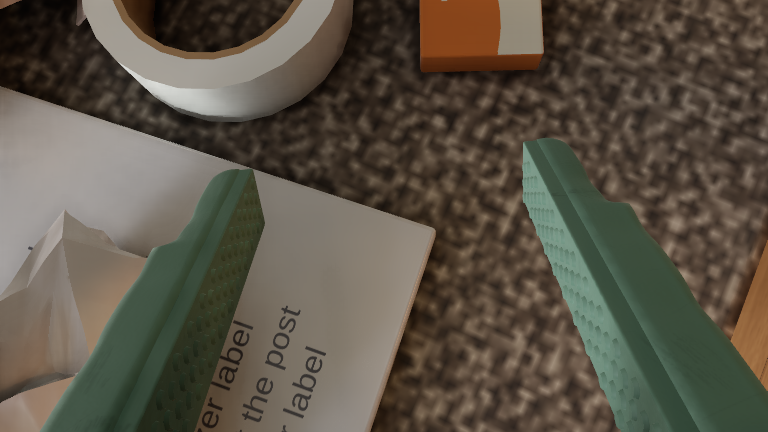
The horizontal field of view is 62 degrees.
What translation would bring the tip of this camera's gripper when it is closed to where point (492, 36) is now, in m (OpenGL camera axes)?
(0.043, 0.064, -0.092)

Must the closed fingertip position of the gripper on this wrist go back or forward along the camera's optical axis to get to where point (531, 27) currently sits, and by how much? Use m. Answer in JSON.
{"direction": "forward", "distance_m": 0.092}

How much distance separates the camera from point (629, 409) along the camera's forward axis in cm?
9.1

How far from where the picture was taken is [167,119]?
279 millimetres

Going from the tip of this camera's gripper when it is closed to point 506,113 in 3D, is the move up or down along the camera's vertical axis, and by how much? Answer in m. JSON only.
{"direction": "up", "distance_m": 0.035}

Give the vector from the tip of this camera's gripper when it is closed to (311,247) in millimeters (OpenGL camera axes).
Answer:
(-30, -21, -84)

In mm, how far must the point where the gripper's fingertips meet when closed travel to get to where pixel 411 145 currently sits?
104

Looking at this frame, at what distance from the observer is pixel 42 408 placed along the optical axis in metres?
0.193

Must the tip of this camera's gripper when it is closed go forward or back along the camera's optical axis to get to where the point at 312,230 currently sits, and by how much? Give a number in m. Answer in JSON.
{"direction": "forward", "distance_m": 0.086}

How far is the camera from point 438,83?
0.901ft

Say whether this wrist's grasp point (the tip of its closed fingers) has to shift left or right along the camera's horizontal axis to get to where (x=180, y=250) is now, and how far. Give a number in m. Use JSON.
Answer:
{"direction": "left", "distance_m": 0.043}

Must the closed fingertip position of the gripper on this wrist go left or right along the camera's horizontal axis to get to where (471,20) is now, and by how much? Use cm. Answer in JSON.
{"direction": "right", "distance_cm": 3.4}

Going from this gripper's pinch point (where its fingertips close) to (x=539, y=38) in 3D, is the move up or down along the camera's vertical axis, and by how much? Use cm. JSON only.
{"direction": "up", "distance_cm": 6.3}

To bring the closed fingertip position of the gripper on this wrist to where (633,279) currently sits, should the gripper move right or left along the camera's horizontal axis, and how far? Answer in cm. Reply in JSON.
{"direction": "right", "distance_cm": 3.9}

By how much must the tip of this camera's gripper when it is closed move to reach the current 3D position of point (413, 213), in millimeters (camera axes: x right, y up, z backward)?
(11, -7, -96)

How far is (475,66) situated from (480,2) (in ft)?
0.084

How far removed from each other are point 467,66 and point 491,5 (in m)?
0.026

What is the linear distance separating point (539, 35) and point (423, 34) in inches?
1.85

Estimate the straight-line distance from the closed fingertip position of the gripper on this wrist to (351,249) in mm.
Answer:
87

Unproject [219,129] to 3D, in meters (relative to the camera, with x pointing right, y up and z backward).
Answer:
(-0.071, 0.037, -0.276)
